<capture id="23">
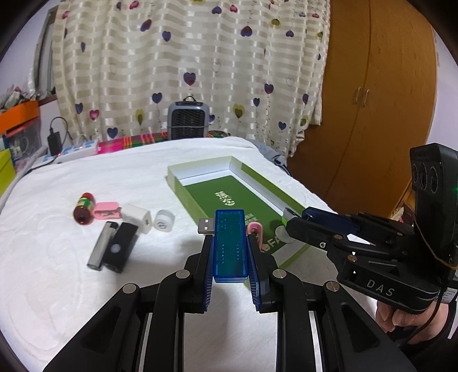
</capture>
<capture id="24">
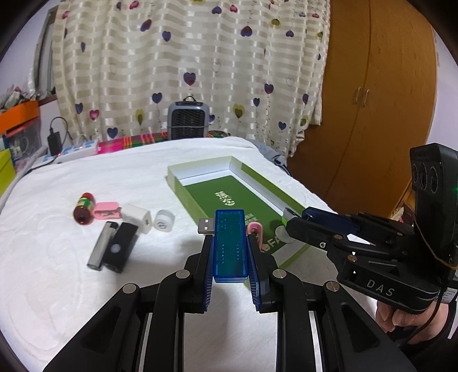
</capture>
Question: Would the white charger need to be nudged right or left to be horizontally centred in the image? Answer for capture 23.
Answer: Right.

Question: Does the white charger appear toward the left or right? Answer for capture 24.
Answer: Left.

